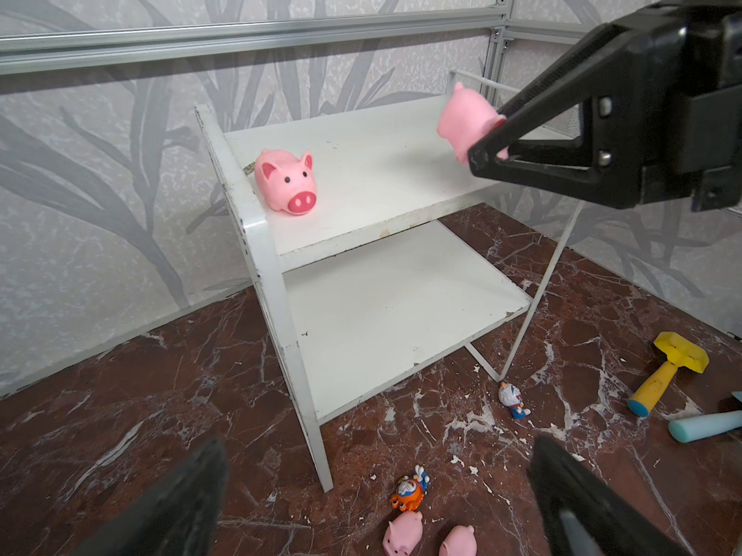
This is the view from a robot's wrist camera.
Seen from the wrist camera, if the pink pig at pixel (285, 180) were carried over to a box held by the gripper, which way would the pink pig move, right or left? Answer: right
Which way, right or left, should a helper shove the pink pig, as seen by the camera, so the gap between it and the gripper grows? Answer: left
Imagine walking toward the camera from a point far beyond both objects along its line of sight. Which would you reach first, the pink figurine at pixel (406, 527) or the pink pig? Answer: the pink figurine
